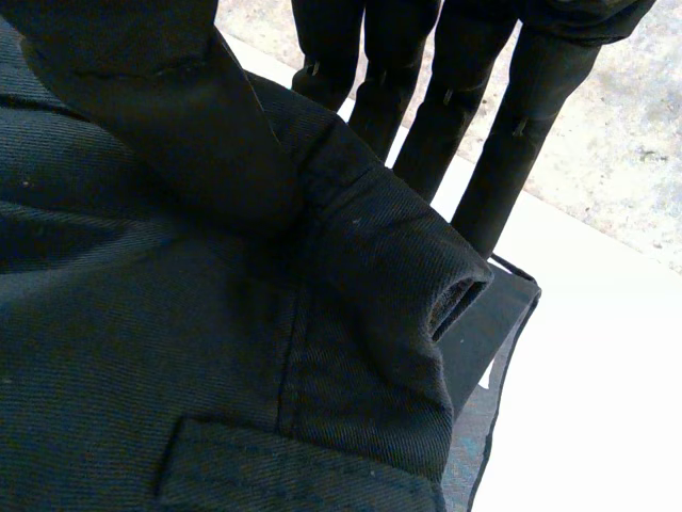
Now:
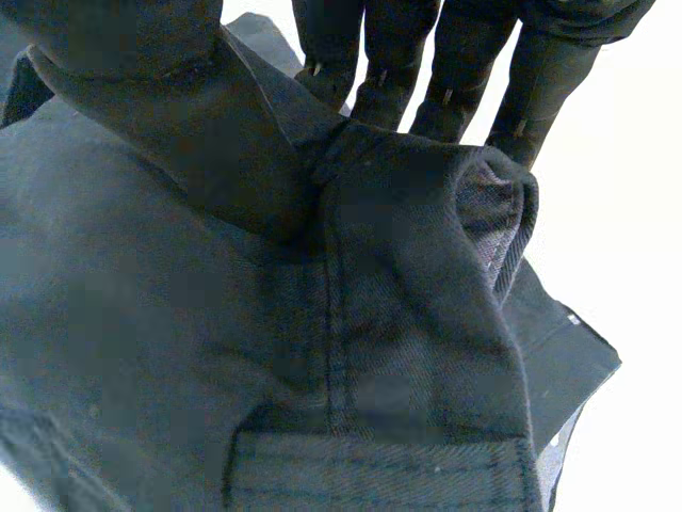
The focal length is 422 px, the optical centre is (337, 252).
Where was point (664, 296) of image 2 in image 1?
[588, 224]
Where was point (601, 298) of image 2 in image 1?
[529, 239]
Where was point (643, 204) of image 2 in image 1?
[548, 140]
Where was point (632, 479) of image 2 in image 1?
[589, 406]
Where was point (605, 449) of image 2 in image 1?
[559, 384]
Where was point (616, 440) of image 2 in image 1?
[568, 372]
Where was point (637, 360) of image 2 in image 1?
[574, 290]
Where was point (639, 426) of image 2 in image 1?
[587, 353]
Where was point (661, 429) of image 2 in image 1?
[607, 351]
